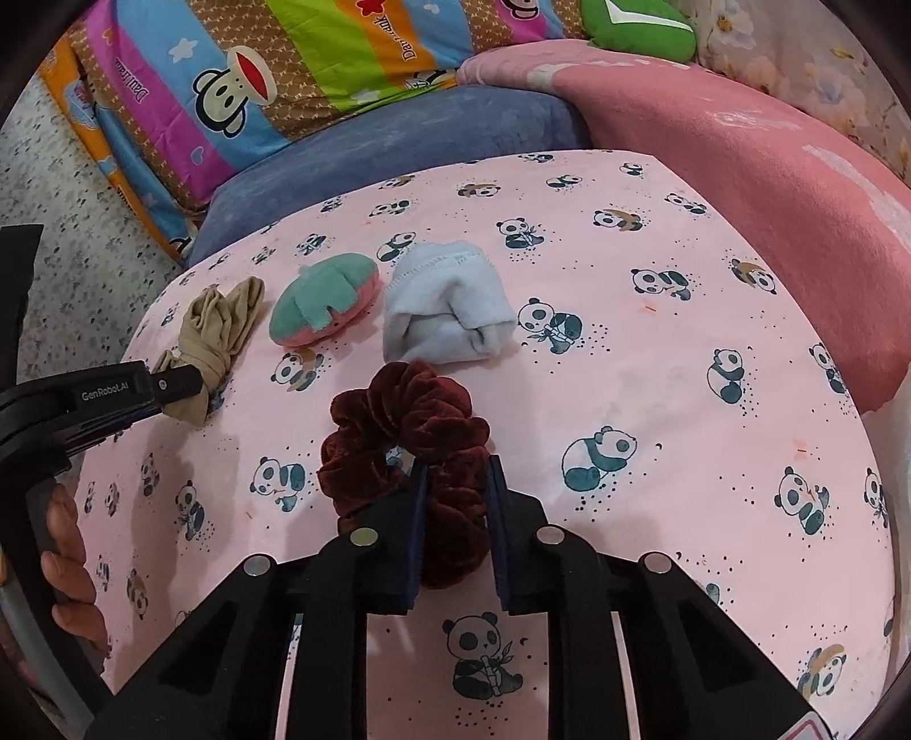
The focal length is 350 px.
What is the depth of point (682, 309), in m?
0.16
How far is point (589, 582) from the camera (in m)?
0.06
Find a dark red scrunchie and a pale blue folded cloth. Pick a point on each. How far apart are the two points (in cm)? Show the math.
Dark red scrunchie: at (409, 439), depth ≈ 12.4 cm
Pale blue folded cloth: at (449, 308), depth ≈ 14.3 cm
Offset in the image plane ≈ 5.3 cm
Depth offset = 14.3 − 12.4 = 1.9 cm
Straight-line distance = √(offset in the image plane² + depth offset²) = √(5.3² + 1.9²) = 5.6 cm
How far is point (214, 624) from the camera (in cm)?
4.6
